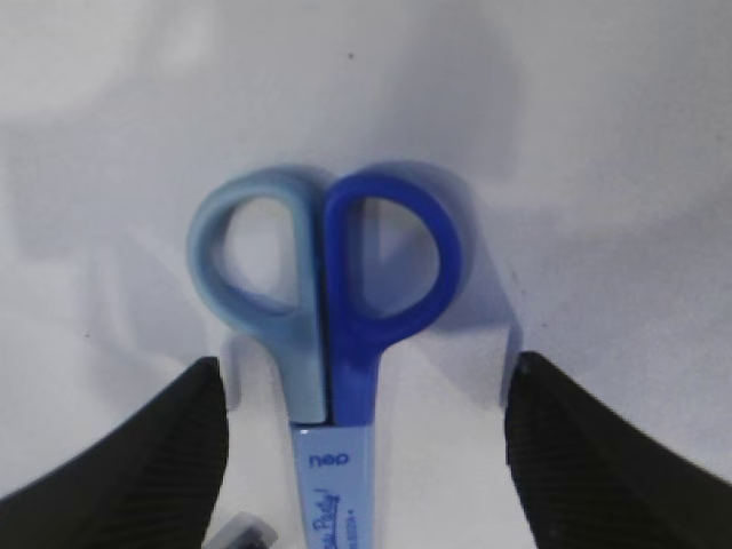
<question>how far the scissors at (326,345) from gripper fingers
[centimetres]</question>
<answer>1.3 cm</answer>
